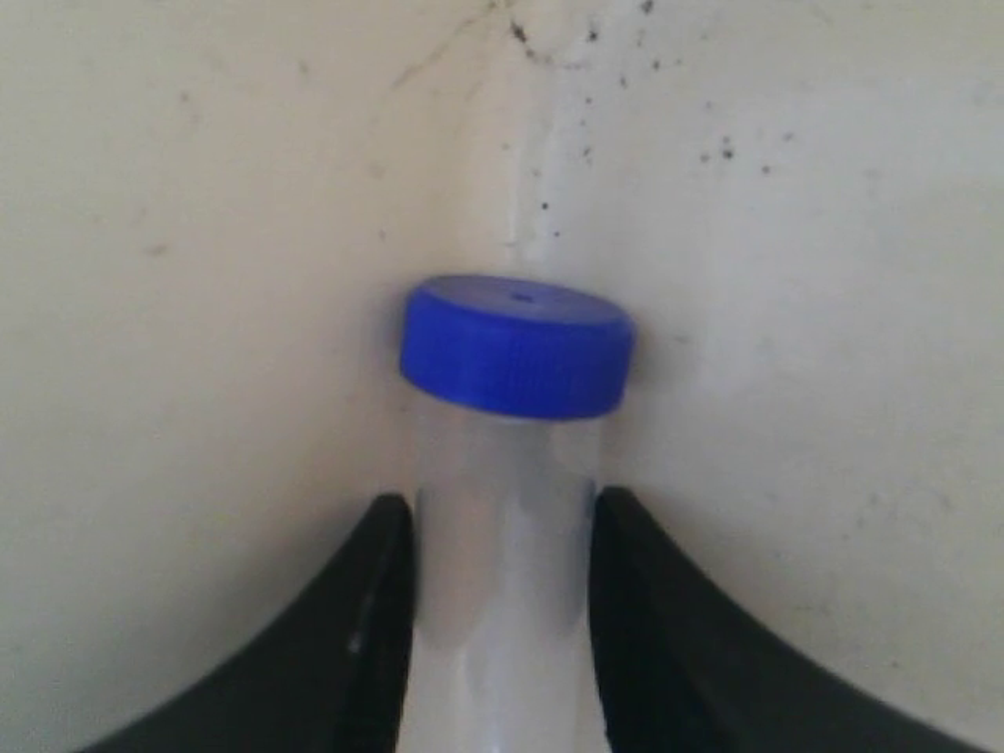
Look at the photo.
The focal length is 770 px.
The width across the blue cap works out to 3 cm.
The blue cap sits 9 cm from the camera.
